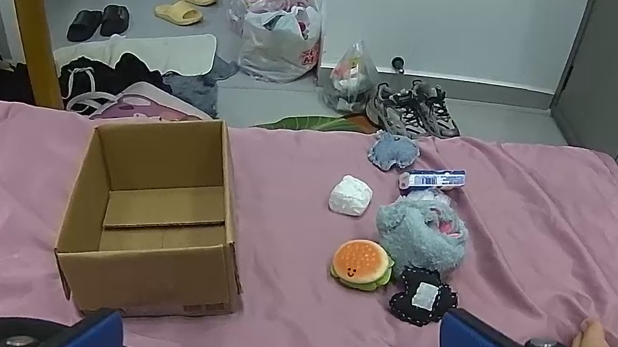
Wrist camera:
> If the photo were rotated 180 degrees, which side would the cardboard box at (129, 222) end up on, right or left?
Right.
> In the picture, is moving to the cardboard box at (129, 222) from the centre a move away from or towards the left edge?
Towards.
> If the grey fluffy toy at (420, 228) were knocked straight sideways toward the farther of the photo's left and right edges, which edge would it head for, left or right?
Left.
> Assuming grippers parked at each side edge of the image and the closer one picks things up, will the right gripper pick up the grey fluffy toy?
Yes.
